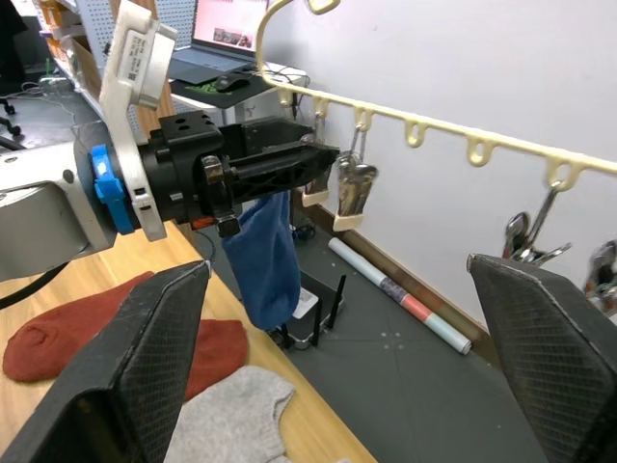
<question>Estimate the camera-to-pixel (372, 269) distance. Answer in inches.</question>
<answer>About 53.6 in</answer>
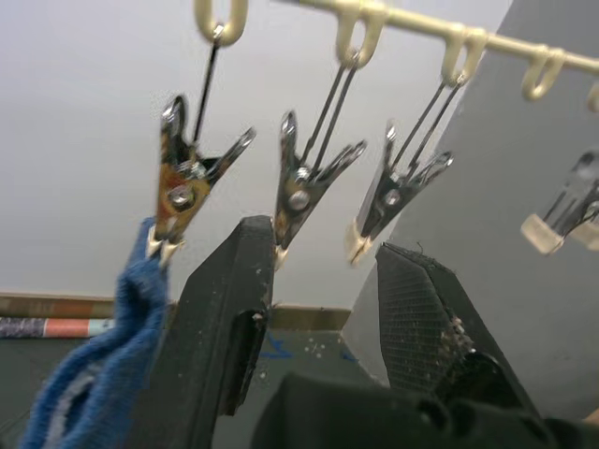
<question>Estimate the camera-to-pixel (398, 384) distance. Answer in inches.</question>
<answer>About 3.1 in</answer>
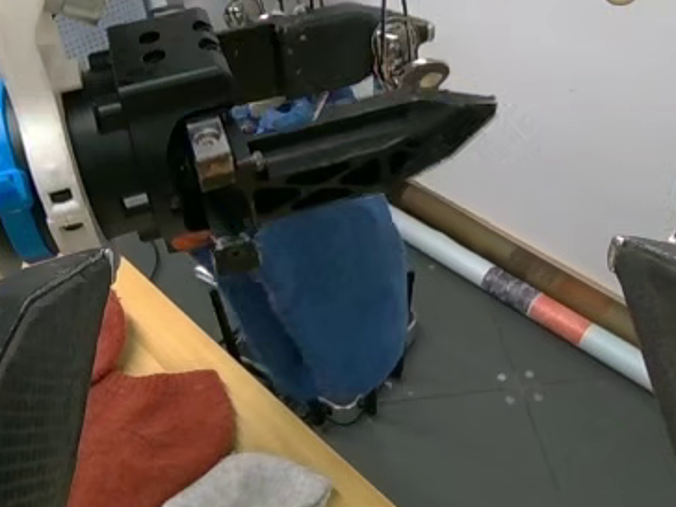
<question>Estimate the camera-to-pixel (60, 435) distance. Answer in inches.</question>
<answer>About 3.3 in</answer>
